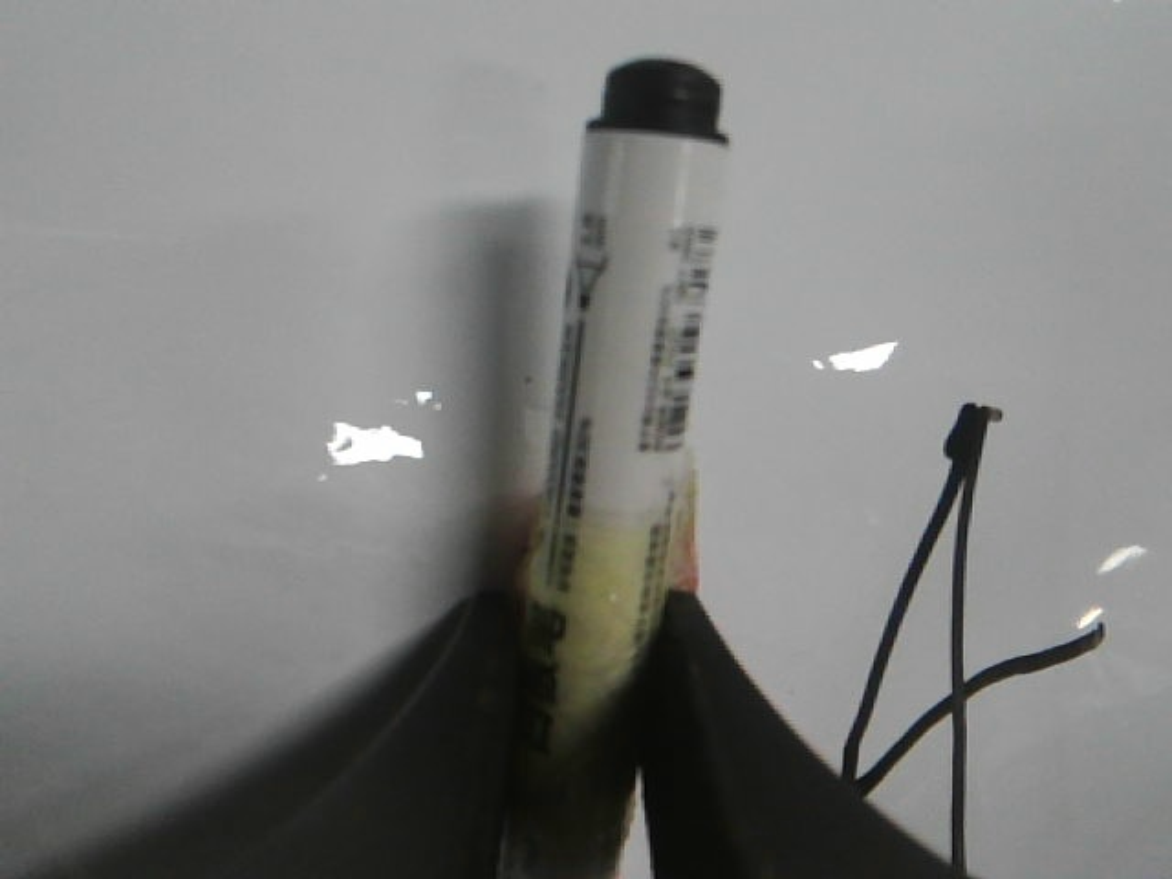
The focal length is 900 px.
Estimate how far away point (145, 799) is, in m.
0.11
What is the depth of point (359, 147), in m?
0.11
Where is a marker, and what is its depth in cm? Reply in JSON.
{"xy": [652, 151], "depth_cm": 9.1}
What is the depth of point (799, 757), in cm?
7.9
